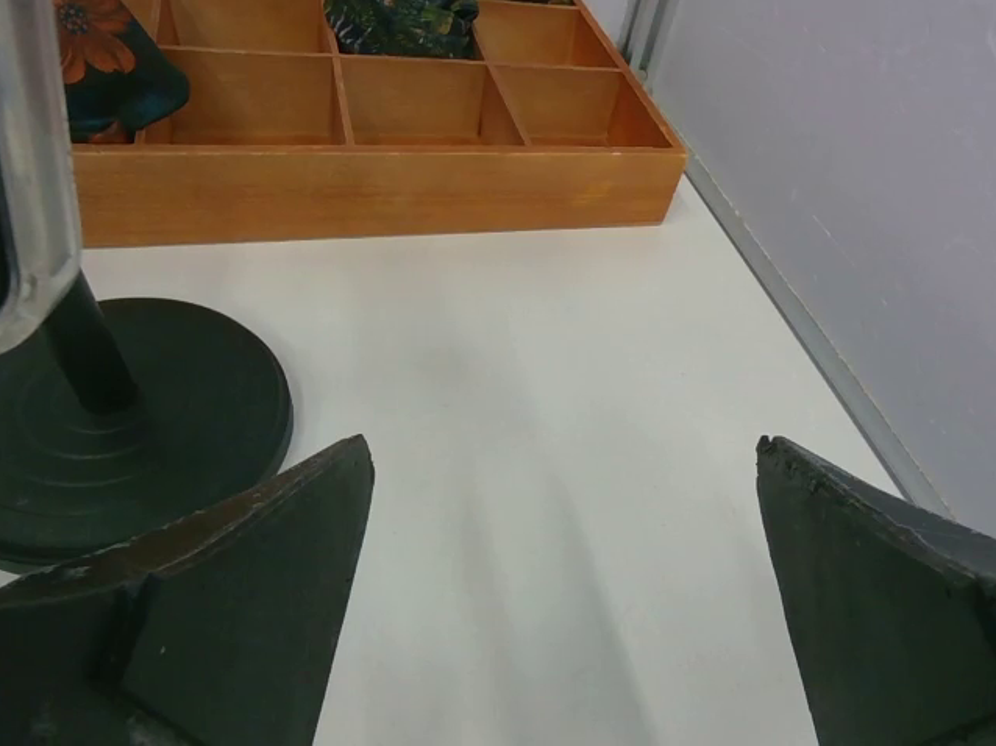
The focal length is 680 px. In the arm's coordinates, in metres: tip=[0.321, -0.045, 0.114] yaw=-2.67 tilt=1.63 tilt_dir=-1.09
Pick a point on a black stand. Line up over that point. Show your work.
Black stand: pixel (92, 434)
Spot straight below the gripper: (500, 629)
Gap right in the picture ≈ -0.141 m
Gap up in the picture ≈ 0.045 m
Picture right, in the arm's axes = (cos(yaw), sin(yaw)) = (cos(-2.67), sin(-2.67)) = (-0.891, -0.454)
Picture up, in the arm's axes = (-sin(yaw), cos(yaw)) = (0.454, -0.891)
Move = gap right * picture right + gap up * picture up = -0.141 * (-0.891, -0.454) + 0.045 * (0.454, -0.891) = (0.146, 0.024) m
New position = tip + move = (0.321, -0.045) + (0.146, 0.024) = (0.467, -0.021) m
Length of the move = sqrt(0.146^2 + 0.024^2) = 0.148 m
Already lined up (within 0.02 m)? 0.148 >= 0.02, so no
